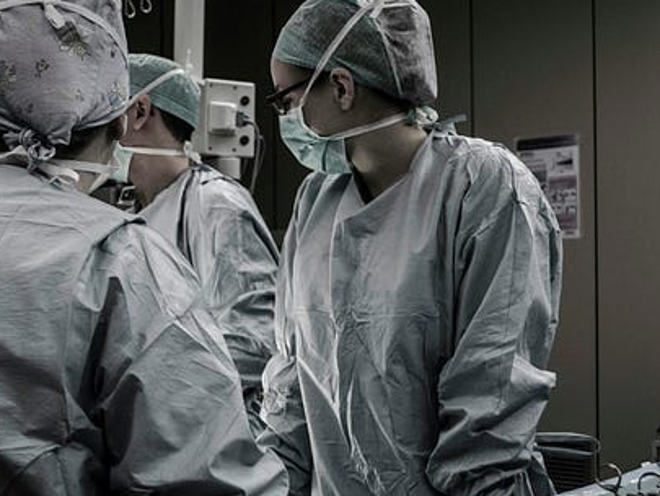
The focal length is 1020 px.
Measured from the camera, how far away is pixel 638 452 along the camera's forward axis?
4.86 metres

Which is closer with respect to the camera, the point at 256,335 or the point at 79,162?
the point at 79,162

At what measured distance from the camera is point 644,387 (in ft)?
15.9

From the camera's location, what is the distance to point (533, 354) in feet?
6.20

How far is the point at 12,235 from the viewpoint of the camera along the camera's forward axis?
1.30 m

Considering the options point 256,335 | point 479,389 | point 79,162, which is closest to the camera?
point 79,162

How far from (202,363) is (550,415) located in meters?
4.16

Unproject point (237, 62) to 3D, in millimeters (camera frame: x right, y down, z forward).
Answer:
(-593, -1181, 6618)

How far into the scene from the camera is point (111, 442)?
1278 mm

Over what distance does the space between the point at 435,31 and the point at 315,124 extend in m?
3.71

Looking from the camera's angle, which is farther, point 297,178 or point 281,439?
point 297,178

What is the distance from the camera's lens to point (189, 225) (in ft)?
8.73

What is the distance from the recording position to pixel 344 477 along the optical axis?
6.47 feet

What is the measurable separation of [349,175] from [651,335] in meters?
3.07

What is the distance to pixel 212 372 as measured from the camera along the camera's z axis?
4.35ft

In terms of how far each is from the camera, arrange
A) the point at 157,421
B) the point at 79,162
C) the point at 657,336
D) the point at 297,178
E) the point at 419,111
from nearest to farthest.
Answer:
the point at 157,421 < the point at 79,162 < the point at 419,111 < the point at 657,336 < the point at 297,178

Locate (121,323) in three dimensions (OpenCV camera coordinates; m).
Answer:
(-0.26, 0.09, 1.28)

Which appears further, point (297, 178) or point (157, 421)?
point (297, 178)

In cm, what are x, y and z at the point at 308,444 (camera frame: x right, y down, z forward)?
(-4, 41, 211)

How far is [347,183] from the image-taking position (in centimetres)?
219

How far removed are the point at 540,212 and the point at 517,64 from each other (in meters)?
3.55

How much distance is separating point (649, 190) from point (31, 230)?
13.2 ft

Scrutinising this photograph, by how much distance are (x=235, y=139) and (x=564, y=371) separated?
287 centimetres
